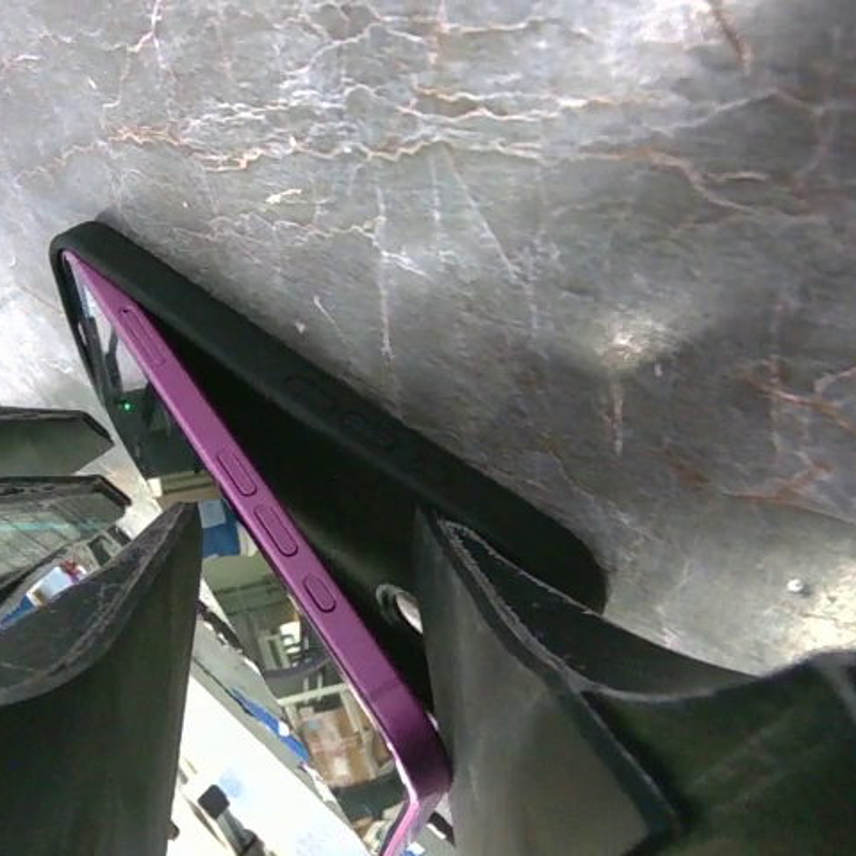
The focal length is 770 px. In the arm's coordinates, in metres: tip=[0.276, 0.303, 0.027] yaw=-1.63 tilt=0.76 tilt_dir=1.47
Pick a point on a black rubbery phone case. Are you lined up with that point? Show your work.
Black rubbery phone case: pixel (446, 485)
Where the gripper would land if lowered vertically: (340, 492)
Gap right in the picture ≈ 0.019 m
Gap up in the picture ≈ 0.014 m
Picture right, in the arm's axes = (cos(yaw), sin(yaw)) = (cos(-1.63), sin(-1.63)) = (-0.059, -0.998)
Picture up, in the arm's axes = (-sin(yaw), cos(yaw)) = (0.998, -0.059)
Move = gap right × picture right + gap up × picture up = 0.019 × (-0.059, -0.998) + 0.014 × (0.998, -0.059) = (0.013, -0.020) m
New position = tip + move = (0.276, 0.303) + (0.013, -0.020) = (0.289, 0.283) m
Length of the move = √(0.013² + (-0.020)²) = 0.024 m
Lined up (within 0.02 m)? 0.024 ≥ 0.02, so no
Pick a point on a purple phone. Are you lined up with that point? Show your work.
Purple phone: pixel (403, 723)
Where the gripper would land if lowered vertically: (340, 492)
Gap right in the picture ≈ 0.038 m
Gap up in the picture ≈ 0.003 m
Picture right, in the arm's axes = (cos(yaw), sin(yaw)) = (cos(-1.63), sin(-1.63)) = (-0.059, -0.998)
Picture up, in the arm's axes = (-sin(yaw), cos(yaw)) = (0.998, -0.059)
Move = gap right × picture right + gap up × picture up = 0.038 × (-0.059, -0.998) + 0.003 × (0.998, -0.059) = (0.001, -0.038) m
New position = tip + move = (0.276, 0.303) + (0.001, -0.038) = (0.277, 0.265) m
Length of the move = √(0.001² + (-0.038)²) = 0.038 m
Lined up (within 0.02 m)? 0.038 ≥ 0.02, so no
